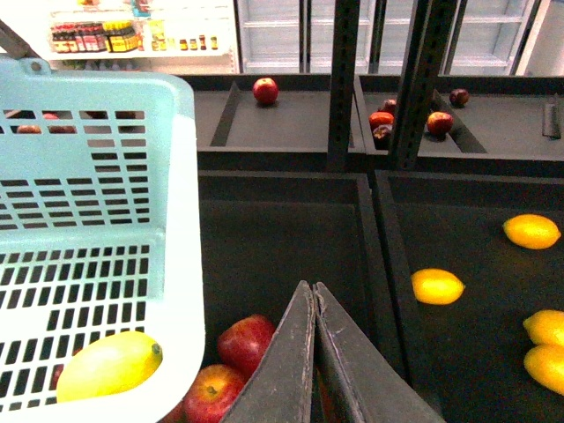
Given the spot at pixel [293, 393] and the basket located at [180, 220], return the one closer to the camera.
spot at pixel [293, 393]

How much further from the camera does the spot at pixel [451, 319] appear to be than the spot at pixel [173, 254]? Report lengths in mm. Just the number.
350

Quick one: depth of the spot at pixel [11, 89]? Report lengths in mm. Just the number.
288

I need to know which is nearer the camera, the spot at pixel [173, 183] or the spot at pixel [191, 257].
spot at pixel [191, 257]

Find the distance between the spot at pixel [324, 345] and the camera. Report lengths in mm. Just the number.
79

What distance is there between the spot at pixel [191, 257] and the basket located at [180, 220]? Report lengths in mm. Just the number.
29

